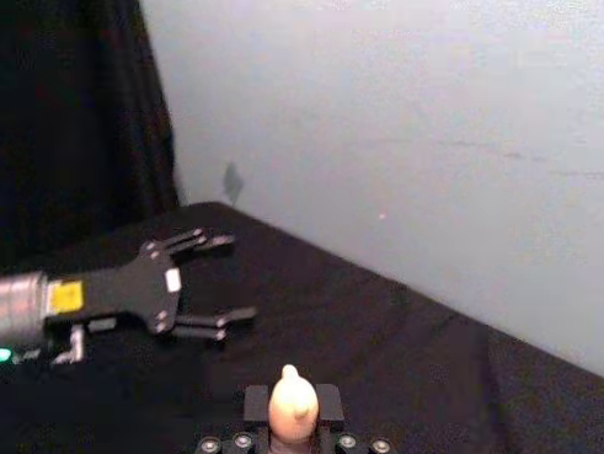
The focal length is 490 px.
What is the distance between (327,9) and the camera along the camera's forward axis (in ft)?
1.739

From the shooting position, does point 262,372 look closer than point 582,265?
No

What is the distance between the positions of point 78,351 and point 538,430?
0.341 meters

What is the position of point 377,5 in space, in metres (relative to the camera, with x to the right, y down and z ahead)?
(0.072, -0.214, 0.481)

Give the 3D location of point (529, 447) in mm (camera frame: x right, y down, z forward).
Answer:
(165, 160, 355)

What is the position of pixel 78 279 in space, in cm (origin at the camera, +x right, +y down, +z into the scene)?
(-16.7, 3.9, 34.9)

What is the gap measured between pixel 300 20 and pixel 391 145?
185 mm

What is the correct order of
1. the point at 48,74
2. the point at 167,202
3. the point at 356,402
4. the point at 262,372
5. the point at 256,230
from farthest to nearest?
1. the point at 167,202
2. the point at 48,74
3. the point at 256,230
4. the point at 262,372
5. the point at 356,402

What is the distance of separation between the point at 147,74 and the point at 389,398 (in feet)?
2.420

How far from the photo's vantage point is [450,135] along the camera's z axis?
465 mm

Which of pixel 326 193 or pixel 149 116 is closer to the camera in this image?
pixel 326 193

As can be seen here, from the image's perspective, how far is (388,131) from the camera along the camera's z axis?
0.521m

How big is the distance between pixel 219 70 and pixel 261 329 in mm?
421

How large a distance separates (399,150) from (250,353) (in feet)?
0.852

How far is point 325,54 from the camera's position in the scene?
1.823 ft

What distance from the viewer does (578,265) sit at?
41.1 centimetres

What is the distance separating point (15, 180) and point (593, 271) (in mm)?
880

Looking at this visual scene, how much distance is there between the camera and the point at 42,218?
0.890 meters

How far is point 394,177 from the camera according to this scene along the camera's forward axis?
0.536 m

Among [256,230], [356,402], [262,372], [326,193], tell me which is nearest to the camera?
[356,402]

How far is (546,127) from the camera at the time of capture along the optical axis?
0.396 metres

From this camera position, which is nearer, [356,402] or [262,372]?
[356,402]

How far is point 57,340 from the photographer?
33.6 centimetres
